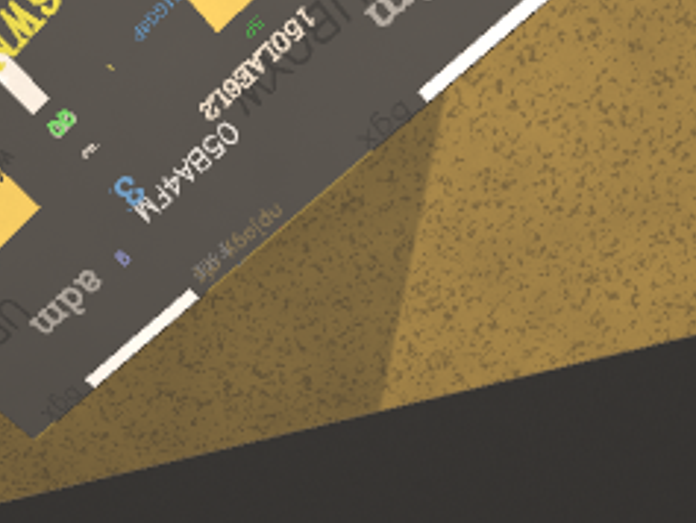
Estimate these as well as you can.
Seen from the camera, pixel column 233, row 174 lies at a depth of 18.8 cm.
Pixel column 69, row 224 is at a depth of 18.5 cm.
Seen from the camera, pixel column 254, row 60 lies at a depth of 18.0 cm.
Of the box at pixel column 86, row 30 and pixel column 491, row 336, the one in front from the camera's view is the box at pixel column 86, row 30.
